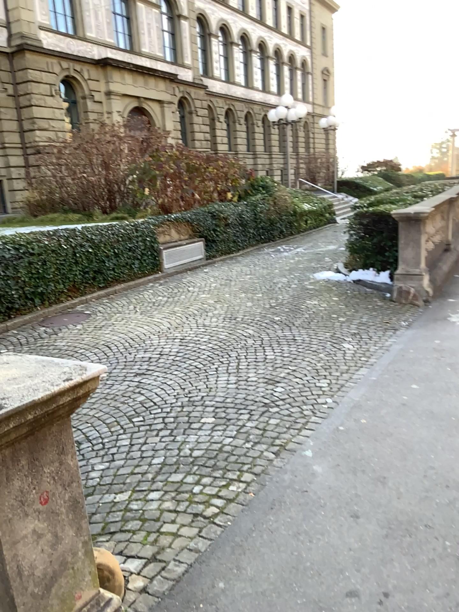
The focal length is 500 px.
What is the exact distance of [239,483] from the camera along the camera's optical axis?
9.63 ft

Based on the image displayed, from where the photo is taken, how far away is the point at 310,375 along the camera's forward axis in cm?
463

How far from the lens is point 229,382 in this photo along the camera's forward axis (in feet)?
15.3

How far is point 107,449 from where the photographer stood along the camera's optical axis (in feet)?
11.8

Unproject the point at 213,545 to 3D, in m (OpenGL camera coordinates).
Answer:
(-0.07, -1.17, -2.40)

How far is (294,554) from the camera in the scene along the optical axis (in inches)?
90.7

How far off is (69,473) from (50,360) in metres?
0.38

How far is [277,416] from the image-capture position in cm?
385

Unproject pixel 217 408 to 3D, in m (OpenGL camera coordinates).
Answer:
(-0.09, -0.89, -4.11)

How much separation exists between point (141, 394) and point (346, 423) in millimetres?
1946

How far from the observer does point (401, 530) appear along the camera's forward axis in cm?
244

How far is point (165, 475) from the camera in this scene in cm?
311

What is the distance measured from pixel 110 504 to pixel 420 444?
77.0 inches

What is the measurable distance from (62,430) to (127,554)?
39.8 inches

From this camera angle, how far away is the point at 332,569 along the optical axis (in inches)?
86.9

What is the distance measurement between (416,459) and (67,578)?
7.10 ft

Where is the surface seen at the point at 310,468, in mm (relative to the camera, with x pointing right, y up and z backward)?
(494, -1016, -3025)
